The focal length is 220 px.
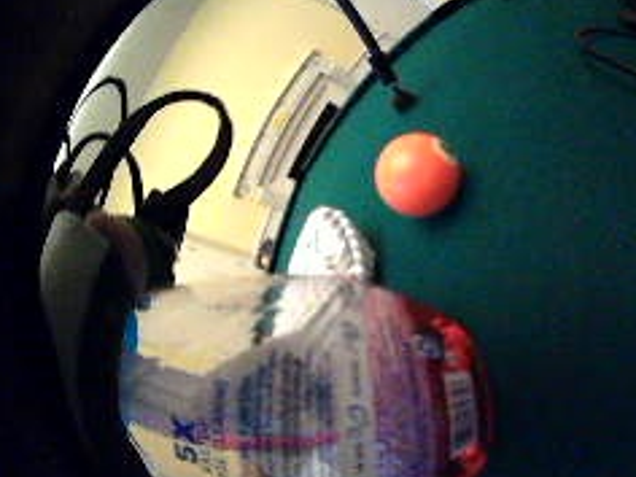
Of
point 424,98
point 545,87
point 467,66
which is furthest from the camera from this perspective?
point 424,98

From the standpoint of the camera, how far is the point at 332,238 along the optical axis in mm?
209

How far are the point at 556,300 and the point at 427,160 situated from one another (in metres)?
0.110

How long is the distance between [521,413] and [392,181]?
15.5 centimetres

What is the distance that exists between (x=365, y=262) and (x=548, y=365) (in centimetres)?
16.0

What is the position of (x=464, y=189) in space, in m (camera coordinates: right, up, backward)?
(0.105, 0.038, -0.134)

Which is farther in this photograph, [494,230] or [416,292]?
[416,292]

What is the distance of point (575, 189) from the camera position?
54 millimetres

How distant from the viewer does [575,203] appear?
5.3 centimetres

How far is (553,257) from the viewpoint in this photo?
0.061 meters

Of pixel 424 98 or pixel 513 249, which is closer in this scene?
pixel 513 249

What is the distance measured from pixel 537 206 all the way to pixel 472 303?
70mm

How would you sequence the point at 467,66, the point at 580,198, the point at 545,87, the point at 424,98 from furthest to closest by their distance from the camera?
the point at 424,98
the point at 467,66
the point at 545,87
the point at 580,198

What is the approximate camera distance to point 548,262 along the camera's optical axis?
0.064 m

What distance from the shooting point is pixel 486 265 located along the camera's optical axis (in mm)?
100

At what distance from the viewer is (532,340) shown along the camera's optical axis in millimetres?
59

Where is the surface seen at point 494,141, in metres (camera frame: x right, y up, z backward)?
(0.125, 0.078, -0.117)

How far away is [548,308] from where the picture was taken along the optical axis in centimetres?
5.7

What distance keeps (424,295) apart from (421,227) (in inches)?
2.26

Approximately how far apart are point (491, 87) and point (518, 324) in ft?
0.701

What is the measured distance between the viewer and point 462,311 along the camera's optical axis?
4.16 inches

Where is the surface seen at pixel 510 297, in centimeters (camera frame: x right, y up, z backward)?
(9.6, -3.1, -7.9)
